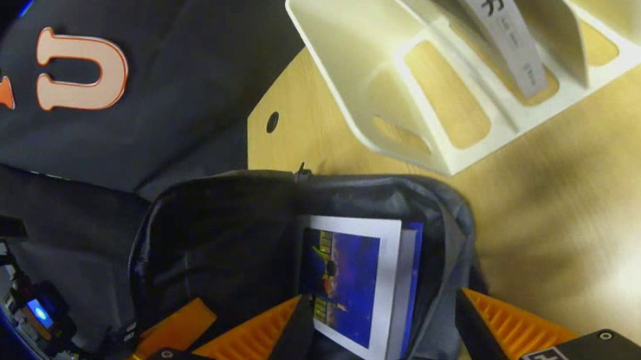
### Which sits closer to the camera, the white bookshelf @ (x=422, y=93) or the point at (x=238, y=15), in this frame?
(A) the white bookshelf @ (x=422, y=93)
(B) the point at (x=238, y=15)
A

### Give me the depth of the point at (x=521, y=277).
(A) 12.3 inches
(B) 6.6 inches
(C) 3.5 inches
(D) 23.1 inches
B

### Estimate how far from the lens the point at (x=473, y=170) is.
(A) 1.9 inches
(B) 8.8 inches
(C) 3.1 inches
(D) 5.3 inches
B

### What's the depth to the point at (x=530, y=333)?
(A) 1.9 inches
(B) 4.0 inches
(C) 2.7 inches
C

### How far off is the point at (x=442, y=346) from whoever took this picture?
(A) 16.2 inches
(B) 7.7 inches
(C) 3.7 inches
B

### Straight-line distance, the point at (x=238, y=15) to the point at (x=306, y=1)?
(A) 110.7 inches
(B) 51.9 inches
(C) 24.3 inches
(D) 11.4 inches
D

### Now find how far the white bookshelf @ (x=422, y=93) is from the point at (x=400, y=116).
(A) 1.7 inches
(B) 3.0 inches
B

